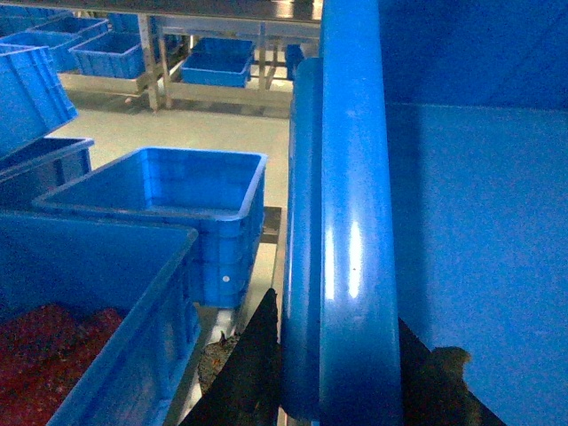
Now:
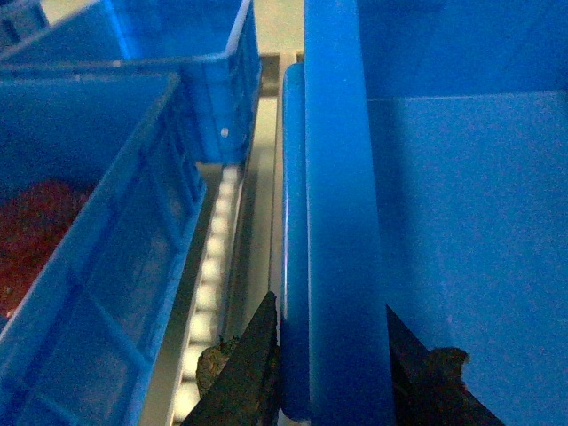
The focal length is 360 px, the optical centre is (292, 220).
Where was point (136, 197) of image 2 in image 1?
[140, 342]
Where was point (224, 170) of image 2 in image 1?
[219, 313]
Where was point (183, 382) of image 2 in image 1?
out of view
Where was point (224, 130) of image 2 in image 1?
[226, 278]
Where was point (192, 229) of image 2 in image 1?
[180, 372]
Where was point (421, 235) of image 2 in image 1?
hidden
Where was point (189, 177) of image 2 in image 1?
[187, 320]
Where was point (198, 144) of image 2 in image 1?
[200, 286]
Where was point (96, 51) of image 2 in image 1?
[124, 191]
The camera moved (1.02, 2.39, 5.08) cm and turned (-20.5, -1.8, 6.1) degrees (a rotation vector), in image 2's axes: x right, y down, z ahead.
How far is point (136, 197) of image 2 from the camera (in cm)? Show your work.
Same point in image 1: (140, 342)
Lens distortion: small
Corrected for the turn = (140, 342) rotated by (20.5, 1.8, -6.1) degrees = (168, 222)
Shift in x = 168 - 136 = 32 px
Pixels from centre = 168 - 292 = -124 px
Depth = (focal length * move right - pixels from centre * move ahead) / shift = (360 * 1.02 - (-124) * 5.08) / 32 = (367.2 - (-629.92)) / 32 = 997.12 / 32 = 31.2 cm
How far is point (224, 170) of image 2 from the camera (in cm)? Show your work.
Same point in image 1: (219, 313)
Lens distortion: small
Corrected for the turn = (219, 313) rotated by (20.5, 1.8, -6.1) degrees = (236, 189)
Shift in y = 189 - 170 = 19 px
Pixels from centre = 189 - 220 = -31 px
Depth = (focal length * move down - pixels from centre * move ahead) / shift = (360 * 2.39 - (-31) * 5.08) / 19 = (860.4 - (-157.48)) / 19 = 1017.88 / 19 = 53.6 cm
